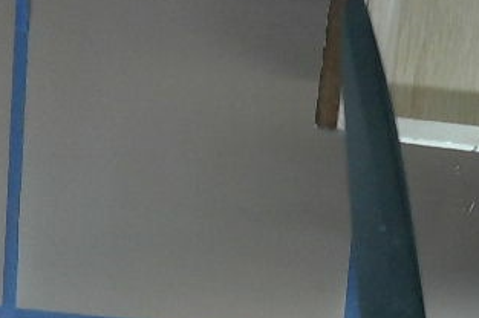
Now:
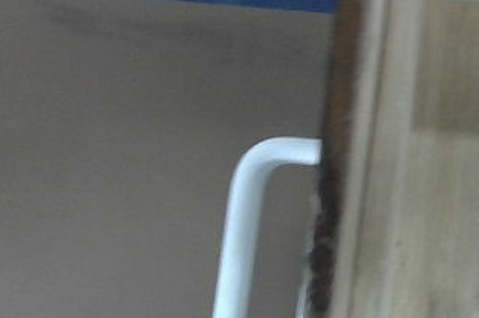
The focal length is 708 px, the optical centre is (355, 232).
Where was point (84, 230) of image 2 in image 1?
out of view
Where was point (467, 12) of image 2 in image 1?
out of view
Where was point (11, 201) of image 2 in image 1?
out of view
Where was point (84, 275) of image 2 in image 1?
out of view
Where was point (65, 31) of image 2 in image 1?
out of view
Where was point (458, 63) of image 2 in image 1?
out of view
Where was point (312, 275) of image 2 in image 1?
out of view
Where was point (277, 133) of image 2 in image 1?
out of view
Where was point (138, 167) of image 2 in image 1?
out of view
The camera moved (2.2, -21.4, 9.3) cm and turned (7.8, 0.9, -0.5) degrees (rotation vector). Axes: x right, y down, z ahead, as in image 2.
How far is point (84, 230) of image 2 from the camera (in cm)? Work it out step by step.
Same point in image 1: out of view, so can't triangulate
Estimated depth ~ 39.3 cm
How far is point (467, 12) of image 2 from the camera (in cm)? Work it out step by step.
Same point in image 1: out of view, so can't triangulate
Estimated depth ~ 27.0 cm
